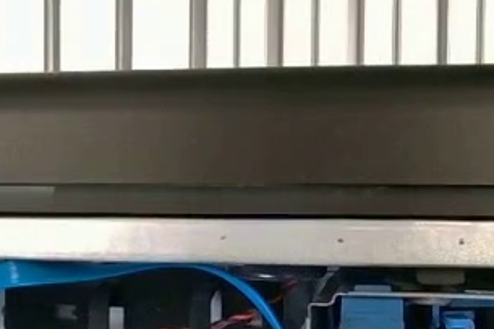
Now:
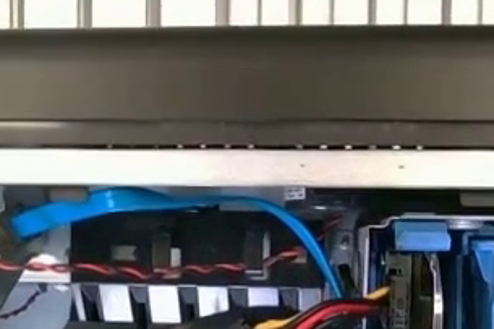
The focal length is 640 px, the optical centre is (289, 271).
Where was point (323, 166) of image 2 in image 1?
[248, 238]
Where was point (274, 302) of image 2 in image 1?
out of view
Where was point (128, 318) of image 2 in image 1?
out of view
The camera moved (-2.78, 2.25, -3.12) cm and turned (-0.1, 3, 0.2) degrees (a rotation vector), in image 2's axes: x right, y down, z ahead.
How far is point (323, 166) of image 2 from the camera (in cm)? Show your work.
Same point in image 1: (248, 238)
Lens distortion: small
With the camera's turn undone = (248, 238) rotated by (0.1, -3, -0.2) degrees = (214, 237)
Shift in x = 214 - 323 = -109 px
Pixels from centre = 214 - 289 = -75 px
Depth = (focal length * move right - pixels from centre * move ahead) / shift = (640 * (-2.78) - (-75) * (-3.12)) / (-109) = (-1779.2 - 234) / (-109) = -2013.2 / (-109) = 18.5 cm
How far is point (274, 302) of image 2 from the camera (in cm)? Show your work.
Same point in image 1: out of view, so can't triangulate
Depth: about 26.1 cm
